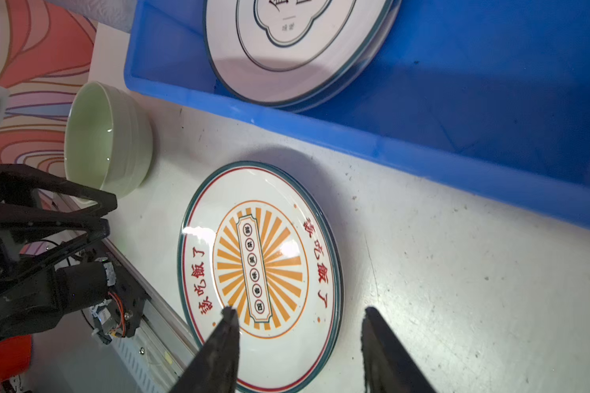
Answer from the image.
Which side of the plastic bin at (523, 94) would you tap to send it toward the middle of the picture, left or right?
Right.
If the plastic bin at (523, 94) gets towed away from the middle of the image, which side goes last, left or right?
Left.
